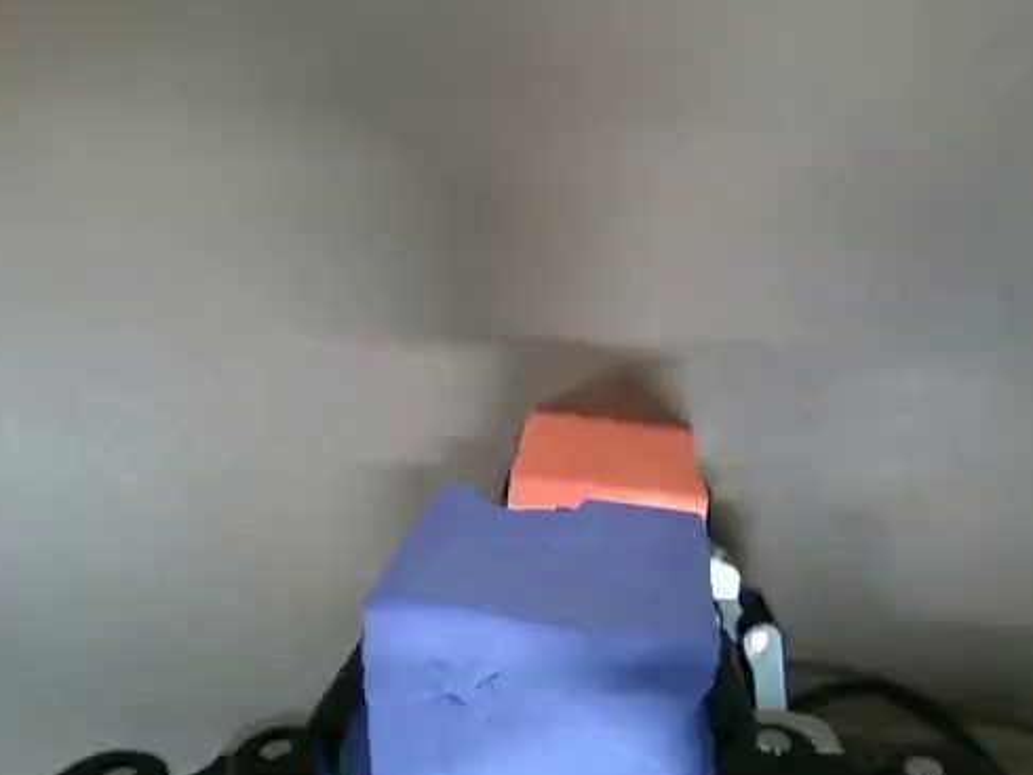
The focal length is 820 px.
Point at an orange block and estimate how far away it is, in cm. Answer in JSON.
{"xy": [576, 458], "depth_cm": 25.5}
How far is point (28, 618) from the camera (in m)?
0.334
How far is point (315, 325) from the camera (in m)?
0.290
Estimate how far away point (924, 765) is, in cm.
10.2
